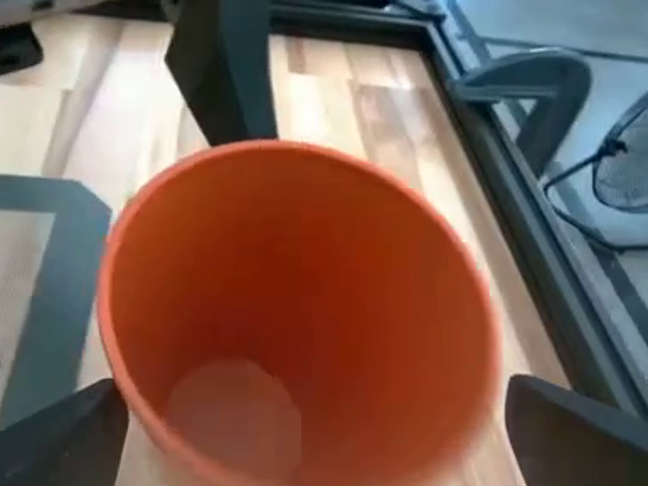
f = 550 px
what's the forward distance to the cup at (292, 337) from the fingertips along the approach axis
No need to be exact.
6 cm

